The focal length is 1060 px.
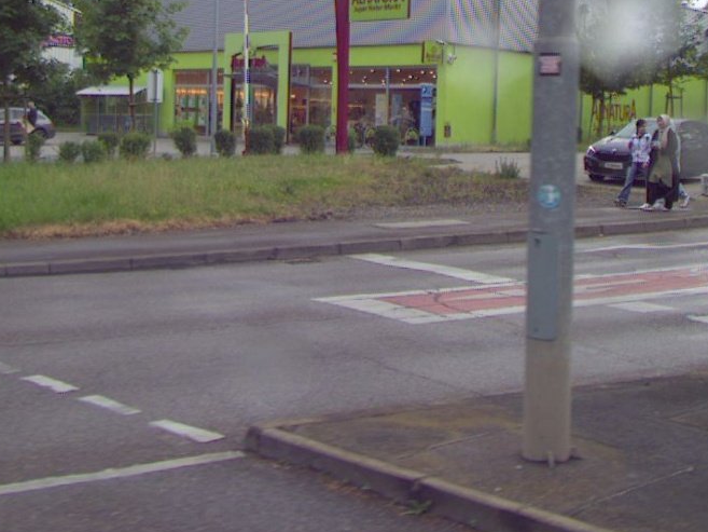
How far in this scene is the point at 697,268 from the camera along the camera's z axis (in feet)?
41.3

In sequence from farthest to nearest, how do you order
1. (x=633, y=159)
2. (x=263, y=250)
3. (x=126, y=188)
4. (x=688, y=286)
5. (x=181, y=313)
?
(x=633, y=159) > (x=126, y=188) > (x=263, y=250) > (x=688, y=286) > (x=181, y=313)

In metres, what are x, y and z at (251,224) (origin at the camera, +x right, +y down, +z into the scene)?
(-1.45, -0.56, 14.90)

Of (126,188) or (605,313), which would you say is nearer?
(605,313)

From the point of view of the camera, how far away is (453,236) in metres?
15.3

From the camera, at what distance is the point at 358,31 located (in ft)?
148

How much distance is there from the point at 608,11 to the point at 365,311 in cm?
3388

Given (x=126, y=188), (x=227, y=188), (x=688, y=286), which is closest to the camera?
(x=688, y=286)

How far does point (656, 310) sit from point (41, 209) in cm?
866

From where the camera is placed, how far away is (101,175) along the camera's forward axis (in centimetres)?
1749

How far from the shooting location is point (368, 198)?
17.9 m

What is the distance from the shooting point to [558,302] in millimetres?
4599

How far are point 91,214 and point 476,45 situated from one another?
31459mm

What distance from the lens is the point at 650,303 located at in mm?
10273

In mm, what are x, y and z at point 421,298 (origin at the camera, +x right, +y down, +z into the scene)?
(626, 278, 10254)

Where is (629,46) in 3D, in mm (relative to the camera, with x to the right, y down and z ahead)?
(10360, -7929, 40120)

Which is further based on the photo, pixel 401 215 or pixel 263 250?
pixel 401 215

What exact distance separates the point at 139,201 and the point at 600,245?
6.54 m

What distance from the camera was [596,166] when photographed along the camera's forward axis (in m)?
24.7

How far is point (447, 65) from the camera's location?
42601 millimetres

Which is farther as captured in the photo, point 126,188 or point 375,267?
point 126,188

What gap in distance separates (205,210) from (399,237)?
297 centimetres

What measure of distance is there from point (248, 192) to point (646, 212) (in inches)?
260
